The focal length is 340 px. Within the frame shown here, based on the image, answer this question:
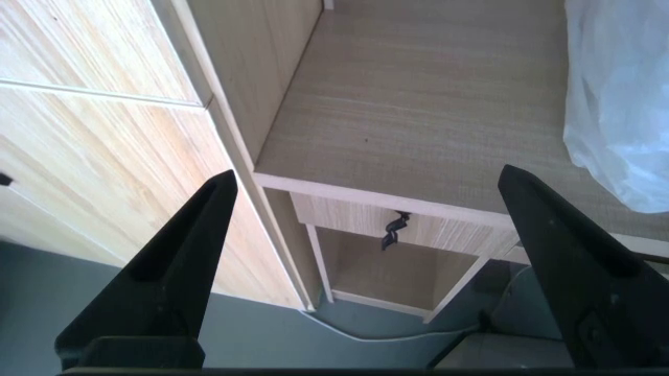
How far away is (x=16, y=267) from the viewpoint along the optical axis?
43.91 inches

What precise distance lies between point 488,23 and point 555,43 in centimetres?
10.1

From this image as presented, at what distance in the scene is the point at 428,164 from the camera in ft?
1.293

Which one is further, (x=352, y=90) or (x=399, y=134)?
(x=352, y=90)

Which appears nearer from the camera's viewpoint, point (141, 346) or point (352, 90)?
point (141, 346)

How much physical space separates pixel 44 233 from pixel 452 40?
995 mm

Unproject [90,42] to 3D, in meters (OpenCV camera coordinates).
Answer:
(-0.186, -0.116, 0.255)

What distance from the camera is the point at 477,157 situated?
0.397 metres

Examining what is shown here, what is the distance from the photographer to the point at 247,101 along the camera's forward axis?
0.352 m

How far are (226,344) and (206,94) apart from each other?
894 millimetres

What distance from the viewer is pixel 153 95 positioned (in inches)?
11.57

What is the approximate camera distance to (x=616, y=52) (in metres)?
0.331

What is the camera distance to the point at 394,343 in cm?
97.0

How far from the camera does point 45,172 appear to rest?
1.578ft

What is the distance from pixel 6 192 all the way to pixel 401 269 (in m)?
0.869

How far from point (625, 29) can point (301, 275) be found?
645 millimetres

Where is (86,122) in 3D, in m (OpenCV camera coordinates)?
(-0.258, -0.074, 0.348)

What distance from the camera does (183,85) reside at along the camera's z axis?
0.275 m

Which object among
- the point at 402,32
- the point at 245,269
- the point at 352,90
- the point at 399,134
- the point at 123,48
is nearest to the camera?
the point at 123,48

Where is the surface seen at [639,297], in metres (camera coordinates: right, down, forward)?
(0.067, 0.023, 0.074)

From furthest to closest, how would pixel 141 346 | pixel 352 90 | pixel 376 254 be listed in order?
pixel 376 254, pixel 352 90, pixel 141 346

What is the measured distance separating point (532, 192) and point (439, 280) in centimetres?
78.7

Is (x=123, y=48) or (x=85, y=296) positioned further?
(x=85, y=296)
